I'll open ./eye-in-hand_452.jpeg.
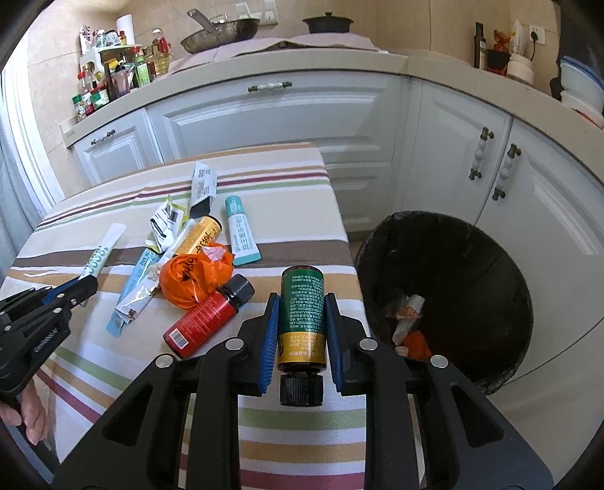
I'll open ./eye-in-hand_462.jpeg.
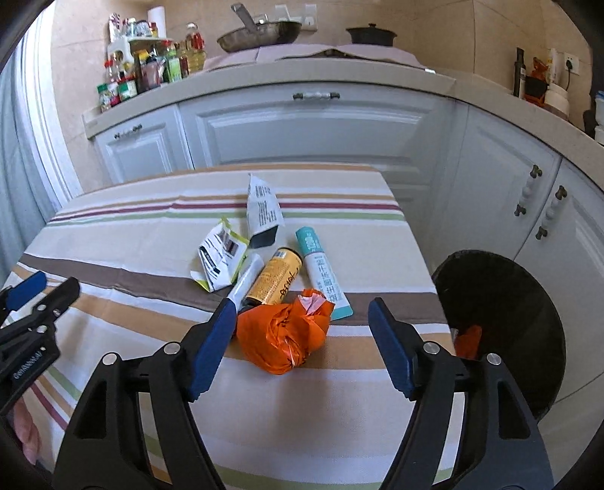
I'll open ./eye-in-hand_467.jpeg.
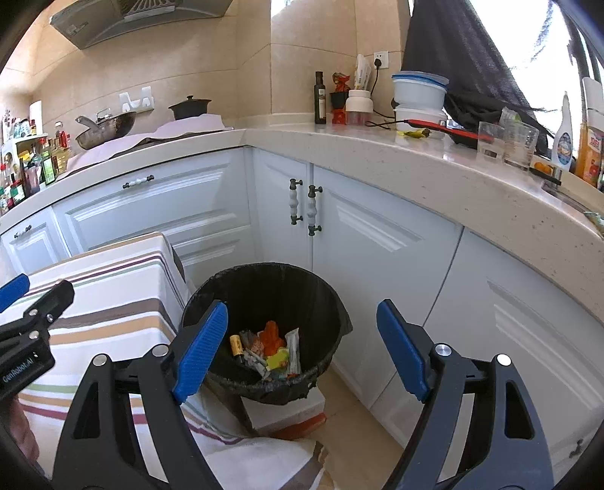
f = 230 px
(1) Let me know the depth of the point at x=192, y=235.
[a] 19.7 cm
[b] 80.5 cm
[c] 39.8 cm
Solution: [b] 80.5 cm
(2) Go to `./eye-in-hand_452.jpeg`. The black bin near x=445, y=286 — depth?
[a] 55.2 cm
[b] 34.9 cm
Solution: [b] 34.9 cm
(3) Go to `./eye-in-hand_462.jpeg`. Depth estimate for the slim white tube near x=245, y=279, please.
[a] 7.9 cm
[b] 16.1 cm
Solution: [b] 16.1 cm
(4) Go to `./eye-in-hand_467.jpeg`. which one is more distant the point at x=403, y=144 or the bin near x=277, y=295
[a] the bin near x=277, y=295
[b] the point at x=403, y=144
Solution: [a] the bin near x=277, y=295
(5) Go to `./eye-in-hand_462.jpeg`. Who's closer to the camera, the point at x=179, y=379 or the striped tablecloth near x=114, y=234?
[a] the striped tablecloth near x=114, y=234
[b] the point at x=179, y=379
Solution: [b] the point at x=179, y=379
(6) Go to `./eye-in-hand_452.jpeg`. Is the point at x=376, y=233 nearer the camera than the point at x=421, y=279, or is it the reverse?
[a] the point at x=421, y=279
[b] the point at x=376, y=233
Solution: [b] the point at x=376, y=233
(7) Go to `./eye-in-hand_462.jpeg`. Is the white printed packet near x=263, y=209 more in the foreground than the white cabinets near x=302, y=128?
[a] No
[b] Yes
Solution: [b] Yes
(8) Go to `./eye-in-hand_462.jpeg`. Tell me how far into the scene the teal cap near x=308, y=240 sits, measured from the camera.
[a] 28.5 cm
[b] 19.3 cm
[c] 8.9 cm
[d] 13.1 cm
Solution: [b] 19.3 cm
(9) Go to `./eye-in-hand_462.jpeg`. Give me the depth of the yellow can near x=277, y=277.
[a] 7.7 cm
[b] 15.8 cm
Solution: [b] 15.8 cm
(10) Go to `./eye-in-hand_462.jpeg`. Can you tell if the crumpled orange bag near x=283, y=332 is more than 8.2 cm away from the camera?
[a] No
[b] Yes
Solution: [b] Yes
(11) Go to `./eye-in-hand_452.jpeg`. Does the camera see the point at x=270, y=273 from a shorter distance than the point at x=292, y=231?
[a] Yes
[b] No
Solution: [a] Yes
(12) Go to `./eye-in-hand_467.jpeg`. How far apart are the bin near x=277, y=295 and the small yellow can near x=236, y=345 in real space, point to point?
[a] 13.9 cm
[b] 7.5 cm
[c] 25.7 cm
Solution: [a] 13.9 cm
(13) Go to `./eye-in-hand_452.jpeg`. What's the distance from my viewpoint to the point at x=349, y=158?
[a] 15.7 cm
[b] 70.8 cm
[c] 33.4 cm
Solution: [b] 70.8 cm
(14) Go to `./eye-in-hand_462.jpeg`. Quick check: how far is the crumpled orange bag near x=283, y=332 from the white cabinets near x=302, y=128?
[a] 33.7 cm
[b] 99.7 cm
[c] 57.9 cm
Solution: [c] 57.9 cm
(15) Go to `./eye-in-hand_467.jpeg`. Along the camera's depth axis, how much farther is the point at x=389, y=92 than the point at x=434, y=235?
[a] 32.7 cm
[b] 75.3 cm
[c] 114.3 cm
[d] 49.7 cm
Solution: [d] 49.7 cm
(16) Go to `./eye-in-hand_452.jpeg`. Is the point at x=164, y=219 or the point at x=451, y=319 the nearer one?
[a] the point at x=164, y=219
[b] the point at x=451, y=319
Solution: [a] the point at x=164, y=219
